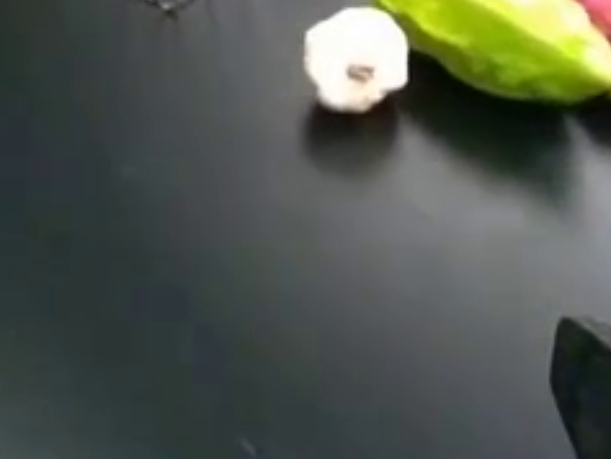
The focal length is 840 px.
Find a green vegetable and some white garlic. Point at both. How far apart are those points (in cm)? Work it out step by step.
Green vegetable: pixel (488, 19), depth ≈ 35.1 cm
White garlic: pixel (357, 52), depth ≈ 35.4 cm
Difference in the image plane ≈ 5.7 cm
Depth difference = 35.4 - 35.1 = 0.3 cm
Total distance = √(difference in the image plane² + depth difference²) = √(5.7² + 0.3²) = 5.7 cm
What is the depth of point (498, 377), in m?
0.283
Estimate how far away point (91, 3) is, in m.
0.462
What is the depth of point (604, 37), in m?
0.346
